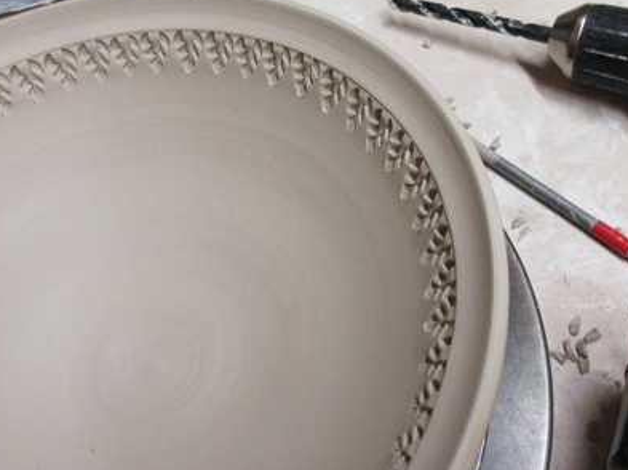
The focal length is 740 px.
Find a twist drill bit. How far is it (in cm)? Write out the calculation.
Pixel: (472, 18)
Endpoints: (390, 0), (548, 35)
Span in the image = sqrt((548 - 390)^2 + (35 - 0)^2) = 162 px
Real span: about 8.5 cm
Distance = focal length * real span / span in the image = 740 * 8.5 / 162 = 38.8 cm
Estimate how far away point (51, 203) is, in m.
0.312
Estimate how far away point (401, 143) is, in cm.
27.3
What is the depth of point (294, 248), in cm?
29.9
